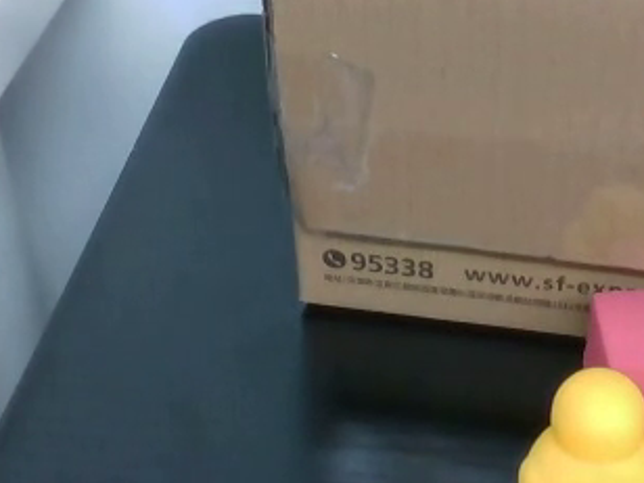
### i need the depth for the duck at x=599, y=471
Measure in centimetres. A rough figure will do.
36 cm.

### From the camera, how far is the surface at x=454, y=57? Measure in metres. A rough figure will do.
0.36 m.

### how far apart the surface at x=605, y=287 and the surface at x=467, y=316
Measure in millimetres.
51 mm.

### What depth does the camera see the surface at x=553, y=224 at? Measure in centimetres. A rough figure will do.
39 cm.

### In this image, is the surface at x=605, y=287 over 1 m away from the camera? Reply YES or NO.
NO.

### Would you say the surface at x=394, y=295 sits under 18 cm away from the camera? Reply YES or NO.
NO.

